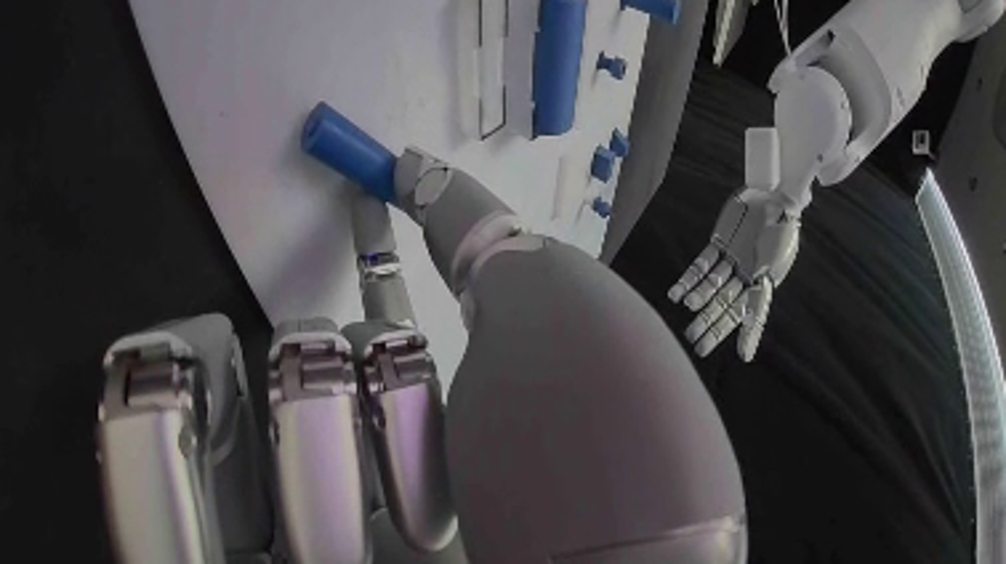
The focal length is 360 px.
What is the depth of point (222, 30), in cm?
8.0
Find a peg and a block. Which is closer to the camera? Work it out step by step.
Peg: pixel (349, 150), depth ≈ 11.8 cm
Block: pixel (554, 51), depth ≈ 16.1 cm
Depths: 11.8 < 16.1
Closer: peg
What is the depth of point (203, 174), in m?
0.09
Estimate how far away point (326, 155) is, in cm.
11.4
